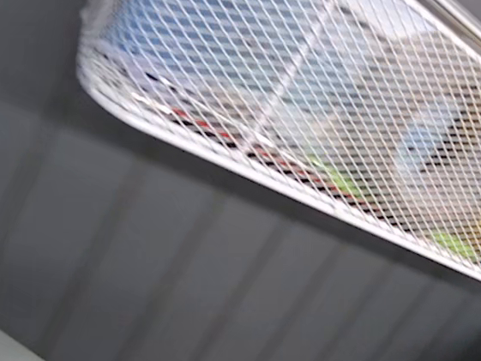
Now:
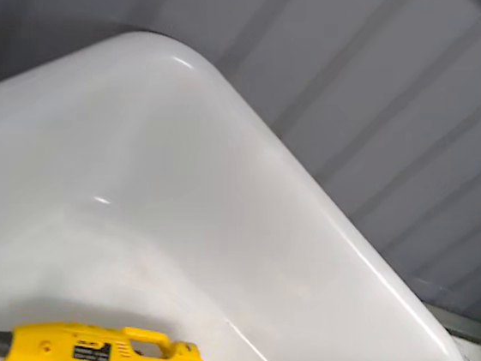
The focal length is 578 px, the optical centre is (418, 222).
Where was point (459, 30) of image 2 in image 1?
[198, 209]
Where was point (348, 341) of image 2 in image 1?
out of view
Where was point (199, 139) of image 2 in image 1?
out of view
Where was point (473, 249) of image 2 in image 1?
out of view
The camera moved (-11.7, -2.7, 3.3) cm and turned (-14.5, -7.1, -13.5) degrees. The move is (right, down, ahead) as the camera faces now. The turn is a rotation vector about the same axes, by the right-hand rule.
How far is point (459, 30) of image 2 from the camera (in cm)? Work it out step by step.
Same point in image 1: (198, 209)
Lens distortion: small, but non-square pixels can throw off triangulation
Depth ≈ 38.4 cm
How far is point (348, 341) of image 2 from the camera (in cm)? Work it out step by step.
Same point in image 1: out of view, so can't triangulate
Depth ≈ 41.4 cm
